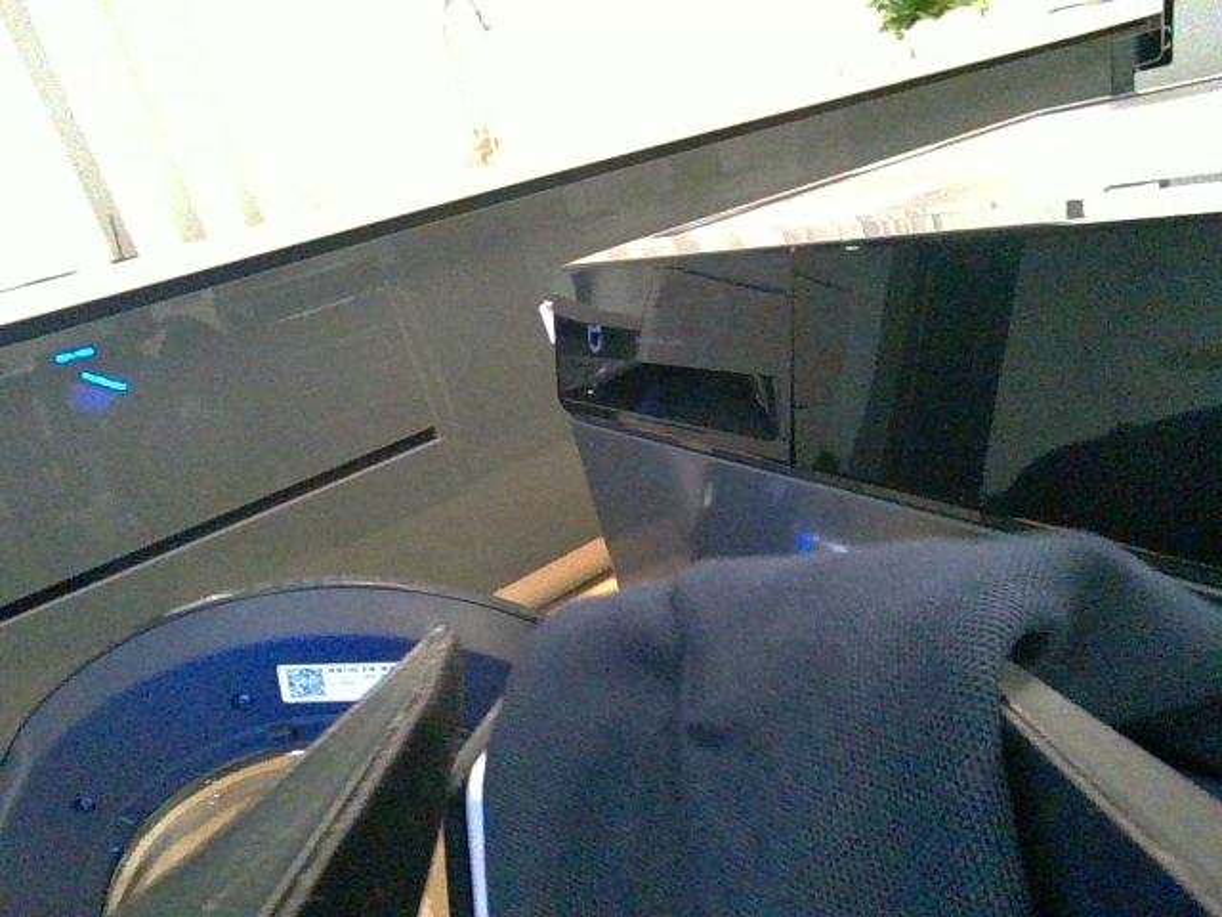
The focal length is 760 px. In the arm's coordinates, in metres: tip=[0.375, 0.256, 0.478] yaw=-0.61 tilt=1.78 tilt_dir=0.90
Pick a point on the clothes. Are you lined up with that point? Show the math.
Clothes: at (820, 763)
Where the gripper would land, going straight down: (686, 704)
Gap right in the image: about 0.014 m
Gap up in the image: about -0.018 m
Image right, in the arm's axes = (cos(yaw), sin(yaw)) = (cos(-0.61), sin(-0.61)) = (0.820, -0.573)
Image up, in the arm's axes = (-sin(yaw), cos(yaw)) = (0.573, 0.820)
Move = gap right * image right + gap up * image up = 0.014 * (0.820, -0.573) + (-0.018) * (0.573, 0.820) = (0.001, -0.023) m
New position = tip + move = (0.375, 0.256) + (0.001, -0.023) = (0.376, 0.233) m
Length of the move = sqrt(0.001^2 + (-0.023)^2) = 0.023 m
Lined up (within 0.02 m)? 0.023 >= 0.02, so no
